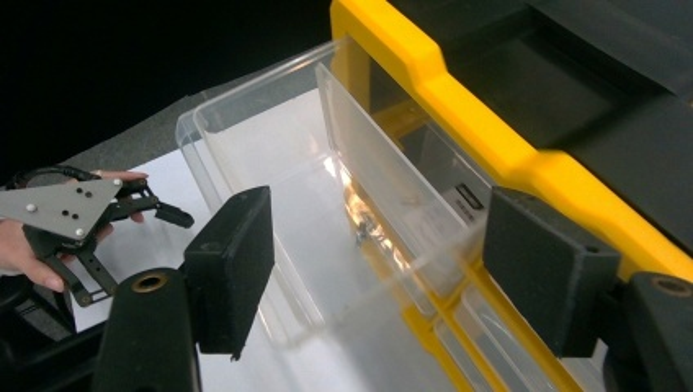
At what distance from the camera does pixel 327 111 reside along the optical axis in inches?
8.24

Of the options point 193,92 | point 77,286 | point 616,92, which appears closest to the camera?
point 616,92

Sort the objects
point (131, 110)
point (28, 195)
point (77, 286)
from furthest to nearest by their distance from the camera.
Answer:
point (131, 110) > point (77, 286) > point (28, 195)

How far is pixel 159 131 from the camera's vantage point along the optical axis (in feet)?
4.258

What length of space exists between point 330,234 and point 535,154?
0.341 metres

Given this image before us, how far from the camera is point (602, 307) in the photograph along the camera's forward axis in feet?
0.226

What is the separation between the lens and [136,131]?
4.263 ft

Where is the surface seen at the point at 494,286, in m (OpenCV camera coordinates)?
(0.080, 0.049, 0.191)

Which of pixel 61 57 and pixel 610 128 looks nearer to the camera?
pixel 610 128

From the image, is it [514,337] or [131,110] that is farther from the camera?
[131,110]

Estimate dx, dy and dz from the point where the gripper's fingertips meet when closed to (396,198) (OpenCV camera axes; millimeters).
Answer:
(17, -5, 74)

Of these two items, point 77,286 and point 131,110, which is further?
point 131,110

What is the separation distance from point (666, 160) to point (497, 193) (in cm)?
6.0

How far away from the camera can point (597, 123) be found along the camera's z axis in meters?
0.127

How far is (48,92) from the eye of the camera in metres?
1.032

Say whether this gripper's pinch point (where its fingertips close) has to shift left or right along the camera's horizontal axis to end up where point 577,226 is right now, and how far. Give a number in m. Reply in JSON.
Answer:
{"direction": "right", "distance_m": 0.041}

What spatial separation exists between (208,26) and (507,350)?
50.45 inches

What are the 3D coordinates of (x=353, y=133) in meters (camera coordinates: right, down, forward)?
(0.004, -0.033, 0.186)

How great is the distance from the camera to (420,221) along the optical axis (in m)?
0.173

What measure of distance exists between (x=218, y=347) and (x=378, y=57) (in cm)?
13.7

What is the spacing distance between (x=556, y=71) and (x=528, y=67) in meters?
0.011

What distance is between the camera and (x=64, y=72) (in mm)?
1019

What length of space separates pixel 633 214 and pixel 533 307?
49 millimetres

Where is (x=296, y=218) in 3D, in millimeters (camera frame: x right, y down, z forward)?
(-64, 29, 463)

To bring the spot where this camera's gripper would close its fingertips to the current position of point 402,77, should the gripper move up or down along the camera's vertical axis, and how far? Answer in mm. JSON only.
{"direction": "up", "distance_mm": 57}

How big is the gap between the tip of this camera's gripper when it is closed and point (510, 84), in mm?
84

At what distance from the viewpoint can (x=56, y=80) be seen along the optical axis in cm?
102.2
